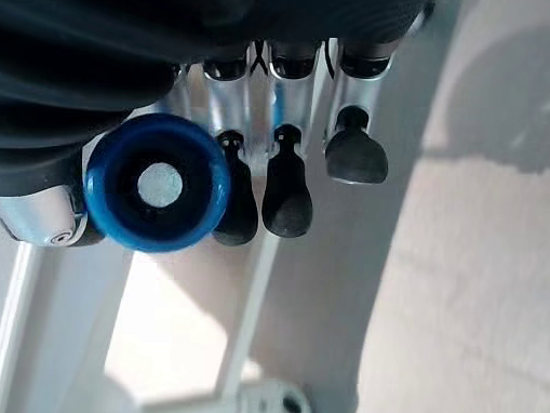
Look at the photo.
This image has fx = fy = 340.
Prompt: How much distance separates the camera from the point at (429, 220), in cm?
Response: 53.0 cm

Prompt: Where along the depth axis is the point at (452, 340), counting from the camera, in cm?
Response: 50.7 cm

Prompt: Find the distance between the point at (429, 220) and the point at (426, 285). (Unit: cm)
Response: 9.8 cm

